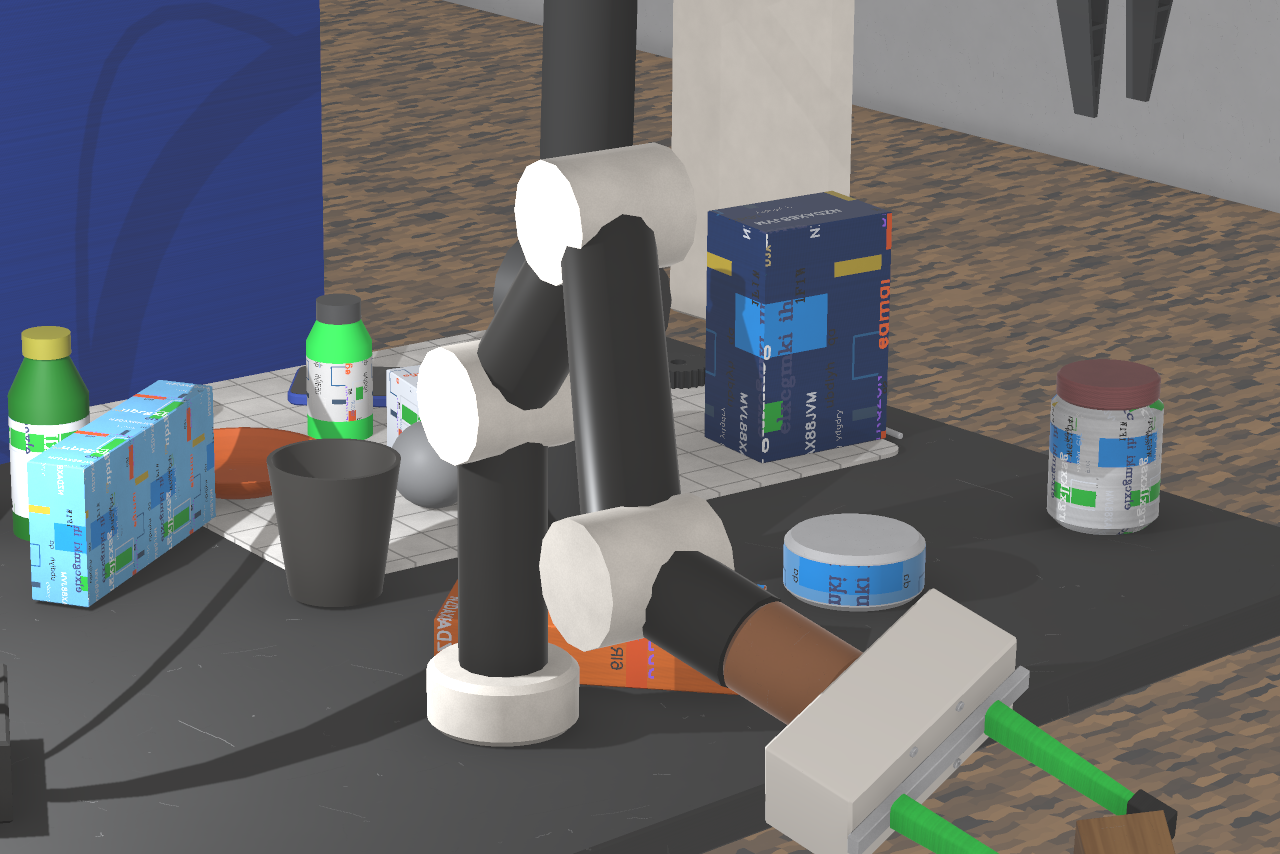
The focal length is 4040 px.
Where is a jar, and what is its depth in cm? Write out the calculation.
Location: (1105, 447)
Endpoints: (1101, 534), (1109, 359)
Apparent size = √((1109 - 1101)² + (534 - 359)²) = 175 px
Actual size ≈ 11.2 cm
Distance from the camera = focal length × actual size / apparent size = 4040 × 11.2 / 175 = 258.6 cm
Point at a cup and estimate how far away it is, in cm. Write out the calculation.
Location: (334, 517)
Endpoints: (277, 522), (391, 522)
Apparent size = 391 - 277 = 114 px
Actual size ≈ 6.7 cm
Distance from the camera = focal length × actual size / apparent size = 4040 × 6.7 / 114 = 237.4 cm
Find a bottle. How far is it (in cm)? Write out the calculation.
Location: (339, 371)
Endpoints: (306, 366), (372, 366)
Apparent size = 372 - 306 = 66 px
Actual size ≈ 4.4 cm
Distance from the camera = focal length × actual size / apparent size = 4040 × 4.4 / 66 = 269.3 cm
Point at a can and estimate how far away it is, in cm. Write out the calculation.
Location: (854, 562)
Endpoints: (783, 563), (924, 563)
Apparent size = 924 - 783 = 141 px
Actual size ≈ 8.4 cm
Distance from the camera = focal length × actual size / apparent size = 4040 × 8.4 / 141 = 240.7 cm
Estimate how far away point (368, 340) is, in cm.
268.6
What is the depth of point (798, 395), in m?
2.66
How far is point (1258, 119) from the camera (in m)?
5.94
